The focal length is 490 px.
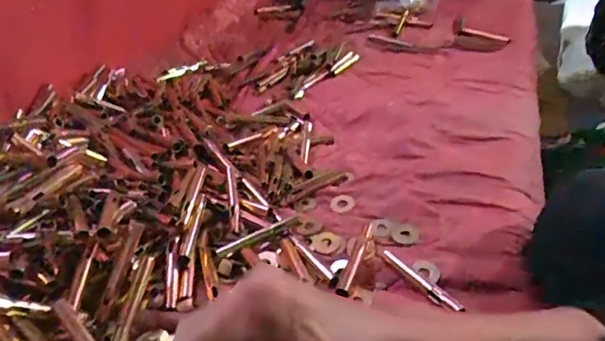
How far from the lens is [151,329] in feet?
1.271

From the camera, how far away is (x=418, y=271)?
0.408 meters

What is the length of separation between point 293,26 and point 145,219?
0.638 metres

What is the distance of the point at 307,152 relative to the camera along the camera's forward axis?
0.572m

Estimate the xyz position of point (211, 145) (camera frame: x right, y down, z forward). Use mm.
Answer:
(-107, -30, 578)

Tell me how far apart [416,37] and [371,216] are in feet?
1.676

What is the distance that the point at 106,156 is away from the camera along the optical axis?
535mm

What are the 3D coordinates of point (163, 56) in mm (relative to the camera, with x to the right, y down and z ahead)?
(-228, -186, 804)

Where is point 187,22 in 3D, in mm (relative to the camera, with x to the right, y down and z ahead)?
(-185, -239, 795)

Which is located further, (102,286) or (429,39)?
(429,39)

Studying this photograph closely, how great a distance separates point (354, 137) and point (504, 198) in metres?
0.186

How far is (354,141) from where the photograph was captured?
1.908 ft

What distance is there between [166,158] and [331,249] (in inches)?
8.23

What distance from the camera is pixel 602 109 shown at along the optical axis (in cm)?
155.4

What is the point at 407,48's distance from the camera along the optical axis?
78.8cm

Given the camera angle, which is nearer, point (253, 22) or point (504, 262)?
point (504, 262)

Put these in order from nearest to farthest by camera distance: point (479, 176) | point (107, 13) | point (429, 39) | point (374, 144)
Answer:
point (479, 176)
point (374, 144)
point (107, 13)
point (429, 39)

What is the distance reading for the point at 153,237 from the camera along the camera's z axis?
446 millimetres

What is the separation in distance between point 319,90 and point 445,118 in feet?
0.614

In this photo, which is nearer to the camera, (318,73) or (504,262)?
(504,262)

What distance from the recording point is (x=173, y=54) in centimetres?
80.9

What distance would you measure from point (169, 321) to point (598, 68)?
1544mm

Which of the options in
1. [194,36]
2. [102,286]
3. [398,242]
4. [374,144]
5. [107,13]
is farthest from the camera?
[194,36]
